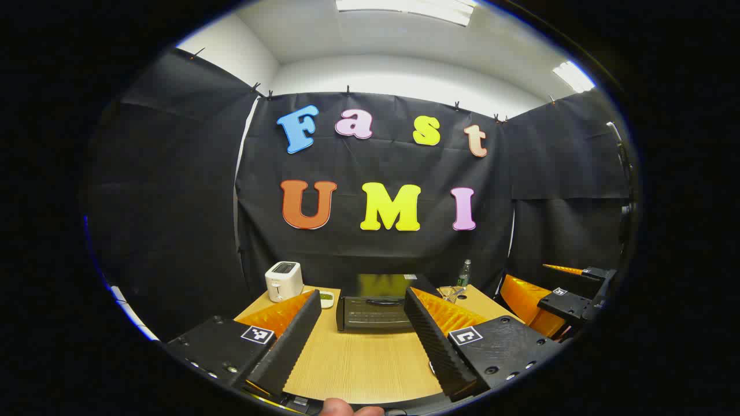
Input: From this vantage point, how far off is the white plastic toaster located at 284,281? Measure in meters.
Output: about 0.601 meters
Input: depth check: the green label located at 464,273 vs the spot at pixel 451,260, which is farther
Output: the spot at pixel 451,260
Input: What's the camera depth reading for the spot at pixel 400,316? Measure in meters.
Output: about 0.482 meters
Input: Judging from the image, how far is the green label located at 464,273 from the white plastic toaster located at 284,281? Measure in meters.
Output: about 0.764 meters
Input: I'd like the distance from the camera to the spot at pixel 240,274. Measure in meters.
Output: about 0.788 meters
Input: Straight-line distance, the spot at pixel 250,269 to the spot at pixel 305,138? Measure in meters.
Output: about 0.882 meters
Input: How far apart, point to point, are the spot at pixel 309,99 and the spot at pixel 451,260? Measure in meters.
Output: about 1.386 meters
